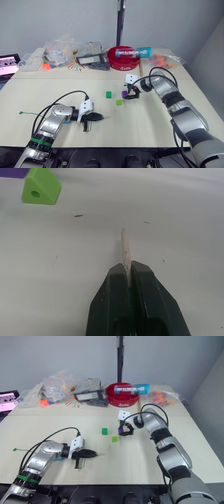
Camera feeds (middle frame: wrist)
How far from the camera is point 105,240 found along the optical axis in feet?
0.415

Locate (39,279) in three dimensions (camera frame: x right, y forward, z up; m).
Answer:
(-0.048, 0.106, -0.018)

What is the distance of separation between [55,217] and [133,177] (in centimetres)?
9.9

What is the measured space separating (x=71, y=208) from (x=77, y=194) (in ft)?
0.068

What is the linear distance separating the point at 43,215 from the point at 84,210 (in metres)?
0.036

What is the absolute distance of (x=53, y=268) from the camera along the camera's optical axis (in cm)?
11.1

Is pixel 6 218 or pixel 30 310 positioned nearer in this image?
pixel 30 310

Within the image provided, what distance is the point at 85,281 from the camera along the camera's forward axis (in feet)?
0.347

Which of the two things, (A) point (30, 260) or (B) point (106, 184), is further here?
(B) point (106, 184)

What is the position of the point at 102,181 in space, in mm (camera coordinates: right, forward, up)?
(-10, 175, 77)

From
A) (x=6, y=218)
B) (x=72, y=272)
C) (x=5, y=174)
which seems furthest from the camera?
(x=5, y=174)

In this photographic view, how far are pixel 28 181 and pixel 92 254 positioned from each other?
0.269ft

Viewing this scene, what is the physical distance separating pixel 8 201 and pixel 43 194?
4.0cm

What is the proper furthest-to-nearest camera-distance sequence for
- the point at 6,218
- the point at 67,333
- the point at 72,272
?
the point at 6,218, the point at 72,272, the point at 67,333

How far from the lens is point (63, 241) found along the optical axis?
0.125 meters

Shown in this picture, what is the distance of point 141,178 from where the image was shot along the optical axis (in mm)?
181

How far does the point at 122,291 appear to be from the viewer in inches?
2.62

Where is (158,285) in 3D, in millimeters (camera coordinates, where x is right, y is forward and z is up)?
(21, 71, -15)

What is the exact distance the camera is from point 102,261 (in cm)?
11.5

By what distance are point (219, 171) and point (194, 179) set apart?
0.132 ft

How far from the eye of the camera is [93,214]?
143mm

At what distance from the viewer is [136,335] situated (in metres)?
0.067
